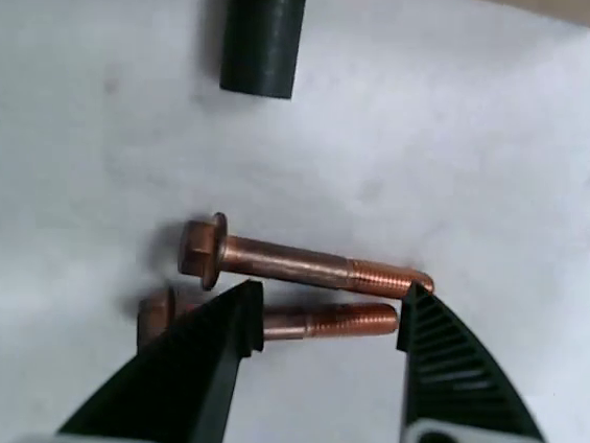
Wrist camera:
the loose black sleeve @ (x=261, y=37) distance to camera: 4.3 inches
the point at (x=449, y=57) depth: 5.1 inches
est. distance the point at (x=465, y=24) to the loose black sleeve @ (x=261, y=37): 2.3 inches
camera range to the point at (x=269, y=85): 4.4 inches
